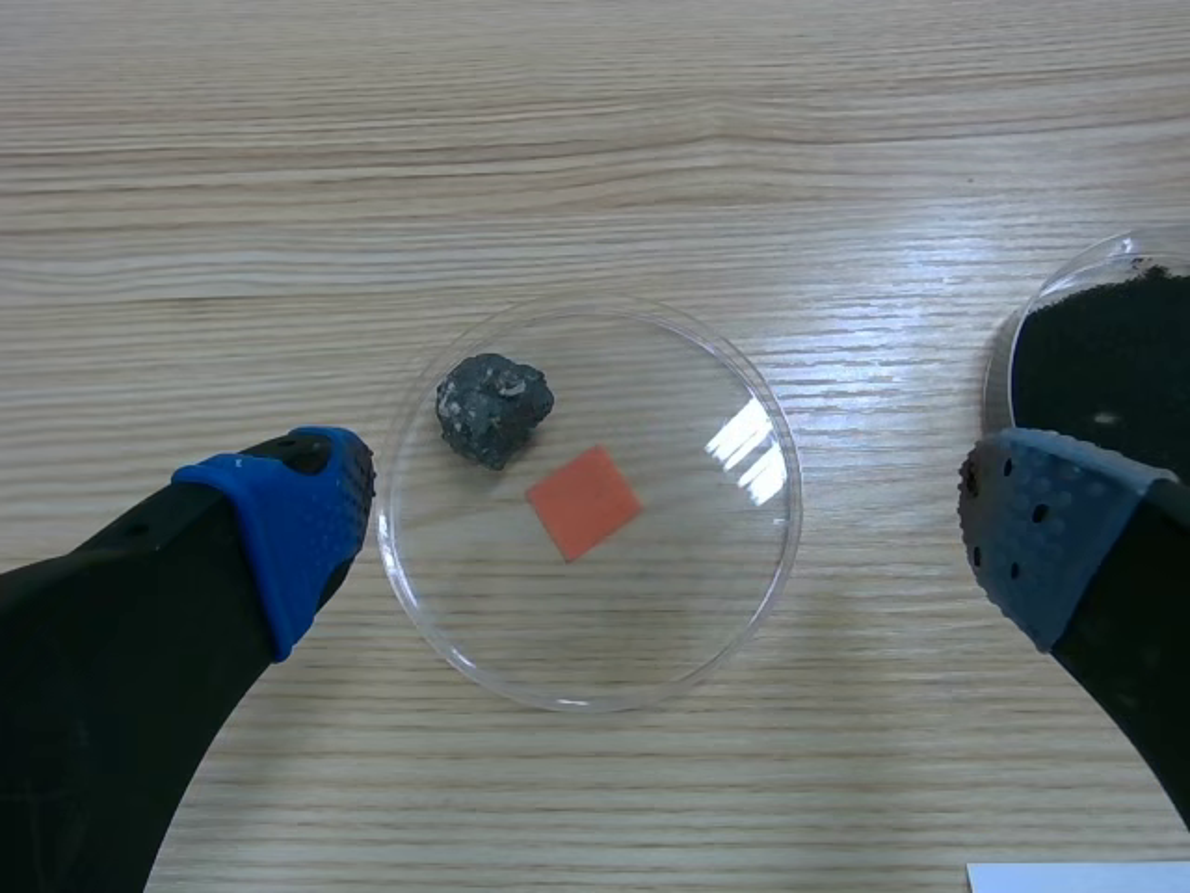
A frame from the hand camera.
Input: How far away does the dark mineral seen at (493, 408) sit from the point where this was shot (inches)? Format: JSON
Output: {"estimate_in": 6.0}
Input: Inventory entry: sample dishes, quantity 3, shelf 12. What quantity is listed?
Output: The listed quantity is 3 sample dishes.
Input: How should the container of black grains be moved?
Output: Keep it level and move it slowly so the grains don't spill.
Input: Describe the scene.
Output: A shallow clear dish sits on a wood-grain surface between two gripper fingers, with a dark, rough lump and a reddish-orange square inside its outline. At the right edge, a clear container holding black, grainy material is partly in view. A pale, flat item shows at the bottom right corner.
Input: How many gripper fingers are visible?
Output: Two fingers
Input: Give your best guess for how wide the dark mineral seen at (493, 408) is. Use inches. Format: JSON
Output: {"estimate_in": 0.9}
